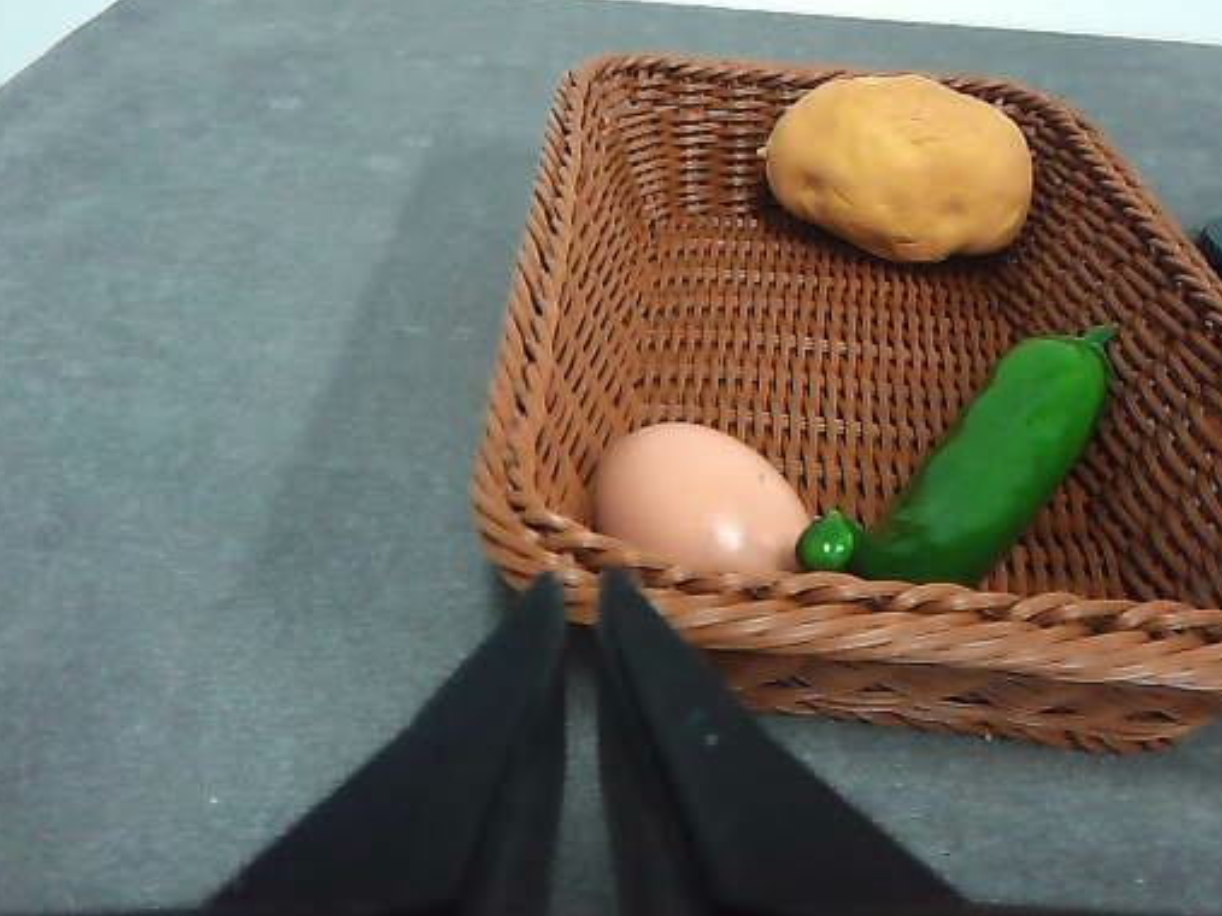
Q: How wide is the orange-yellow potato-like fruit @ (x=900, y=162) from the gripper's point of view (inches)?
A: That'd be about 2.5 inches.
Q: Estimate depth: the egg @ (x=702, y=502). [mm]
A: It's 240 millimetres away.
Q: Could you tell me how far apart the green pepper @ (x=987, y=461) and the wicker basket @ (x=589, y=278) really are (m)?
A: About 0.118 metres apart.
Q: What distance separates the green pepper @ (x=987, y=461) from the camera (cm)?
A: I'd estimate 27.2 centimetres.
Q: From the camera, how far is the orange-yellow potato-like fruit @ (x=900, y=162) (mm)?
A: The camera is 369 millimetres from the orange-yellow potato-like fruit @ (x=900, y=162).
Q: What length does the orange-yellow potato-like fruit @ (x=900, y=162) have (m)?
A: I'd put the orange-yellow potato-like fruit @ (x=900, y=162) at 0.091 metres.
